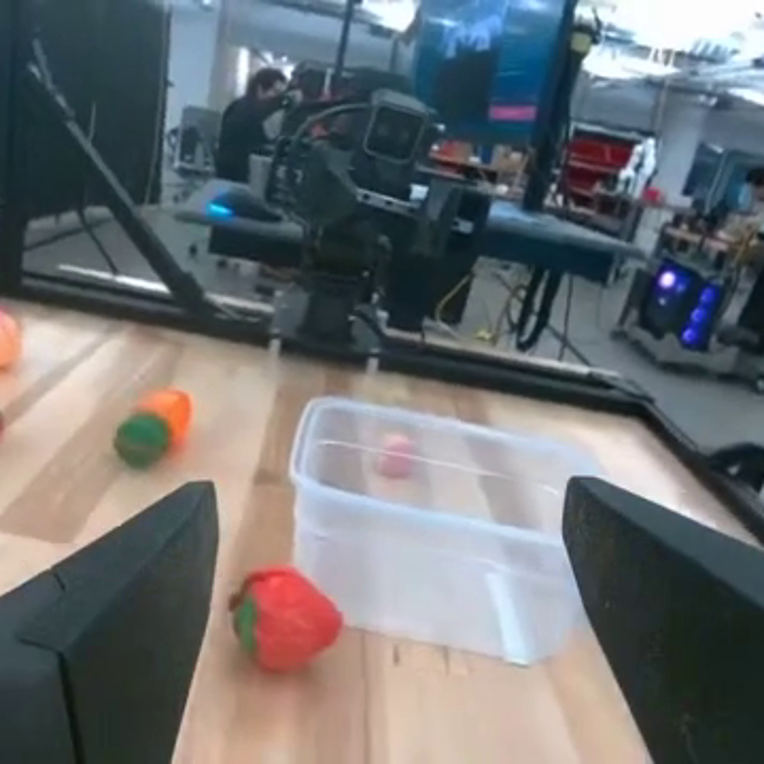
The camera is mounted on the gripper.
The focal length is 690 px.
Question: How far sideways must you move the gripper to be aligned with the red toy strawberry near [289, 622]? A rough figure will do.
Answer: 3 cm to the left to line up with the red toy strawberry near [289, 622].

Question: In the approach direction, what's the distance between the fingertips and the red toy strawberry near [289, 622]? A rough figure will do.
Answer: Roughly 16 cm.

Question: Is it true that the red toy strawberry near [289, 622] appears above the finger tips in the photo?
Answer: No.

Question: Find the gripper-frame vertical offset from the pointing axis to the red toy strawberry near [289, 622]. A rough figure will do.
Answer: The gripper's vertical error to the red toy strawberry near [289, 622], expressed in its own frame, is 15 cm down.

